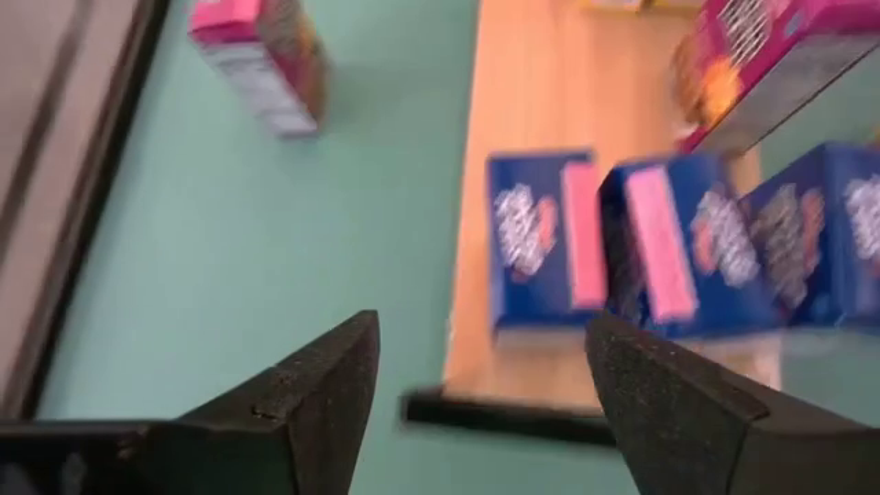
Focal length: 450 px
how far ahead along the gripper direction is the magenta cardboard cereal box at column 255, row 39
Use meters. 0.205 meters
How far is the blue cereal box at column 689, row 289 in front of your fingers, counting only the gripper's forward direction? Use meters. 0.048 meters
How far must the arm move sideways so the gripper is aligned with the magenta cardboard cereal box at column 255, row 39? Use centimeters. left: 12.8 centimeters
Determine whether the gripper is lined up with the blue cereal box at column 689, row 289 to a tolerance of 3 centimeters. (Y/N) N
